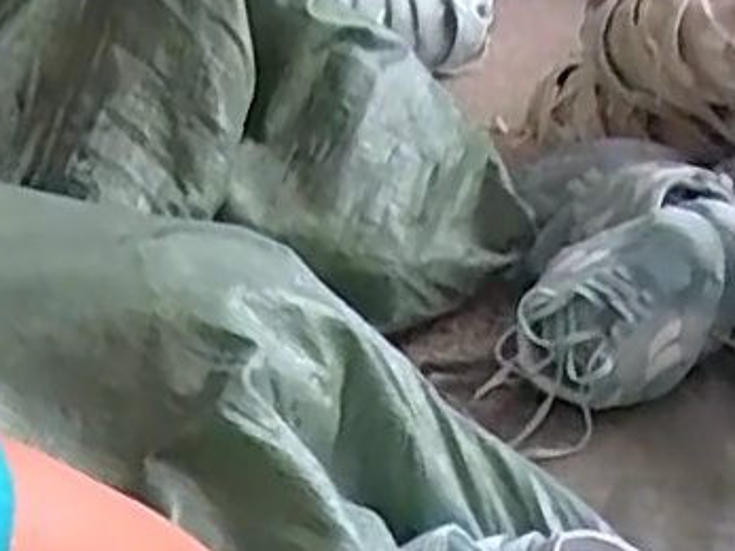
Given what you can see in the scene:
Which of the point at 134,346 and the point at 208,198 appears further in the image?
the point at 208,198

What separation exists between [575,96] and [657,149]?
0.740ft

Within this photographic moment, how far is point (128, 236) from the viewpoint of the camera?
0.915 metres

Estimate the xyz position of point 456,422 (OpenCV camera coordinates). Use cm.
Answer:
(7.6, 12.6, 105.0)

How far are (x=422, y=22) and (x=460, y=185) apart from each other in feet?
2.179

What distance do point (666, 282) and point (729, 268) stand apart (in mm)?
77

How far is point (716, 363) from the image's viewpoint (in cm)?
122.1

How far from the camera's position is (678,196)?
128.6cm

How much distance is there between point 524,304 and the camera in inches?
48.07

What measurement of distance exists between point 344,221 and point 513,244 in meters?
0.193

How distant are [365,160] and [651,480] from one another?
45.3 centimetres

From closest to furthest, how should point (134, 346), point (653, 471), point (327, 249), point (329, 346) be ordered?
point (134, 346) → point (329, 346) → point (653, 471) → point (327, 249)

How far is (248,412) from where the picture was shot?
79.1 centimetres

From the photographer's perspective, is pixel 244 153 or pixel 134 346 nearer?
pixel 134 346

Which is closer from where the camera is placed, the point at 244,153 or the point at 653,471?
the point at 653,471

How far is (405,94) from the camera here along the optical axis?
1.371 meters

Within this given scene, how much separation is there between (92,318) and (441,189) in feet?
1.902

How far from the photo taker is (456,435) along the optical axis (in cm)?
103.7

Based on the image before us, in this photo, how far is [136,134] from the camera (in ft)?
4.083

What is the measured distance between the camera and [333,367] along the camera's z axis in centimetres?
91.4

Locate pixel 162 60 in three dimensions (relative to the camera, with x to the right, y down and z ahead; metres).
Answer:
(-0.212, -0.223, 1.279)

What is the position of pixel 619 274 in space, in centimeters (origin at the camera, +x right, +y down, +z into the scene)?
(24.8, -0.1, 119.5)

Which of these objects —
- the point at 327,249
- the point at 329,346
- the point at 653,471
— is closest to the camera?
the point at 329,346
